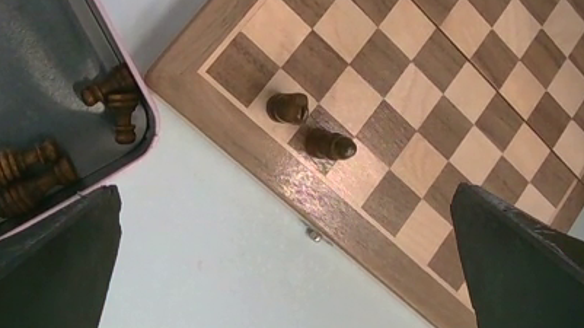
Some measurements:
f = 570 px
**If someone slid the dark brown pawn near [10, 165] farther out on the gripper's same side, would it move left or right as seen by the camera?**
left

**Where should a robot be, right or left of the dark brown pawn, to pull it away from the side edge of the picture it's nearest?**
right

